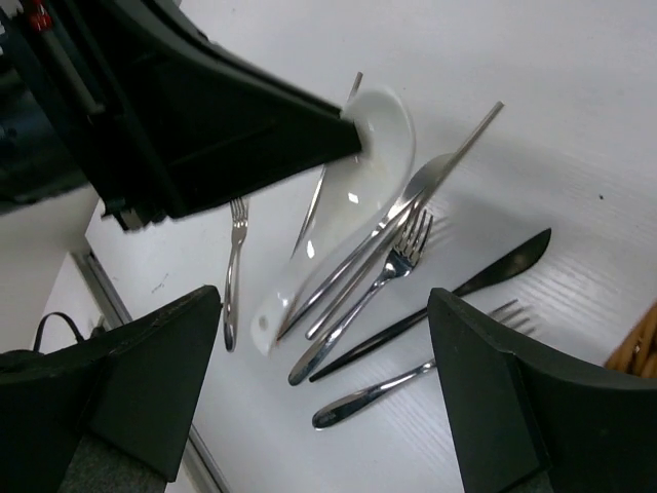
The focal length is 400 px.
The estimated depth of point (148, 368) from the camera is four inches.
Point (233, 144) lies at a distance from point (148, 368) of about four inches.
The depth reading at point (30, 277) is twenty-six inches.
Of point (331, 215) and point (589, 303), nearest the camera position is point (331, 215).
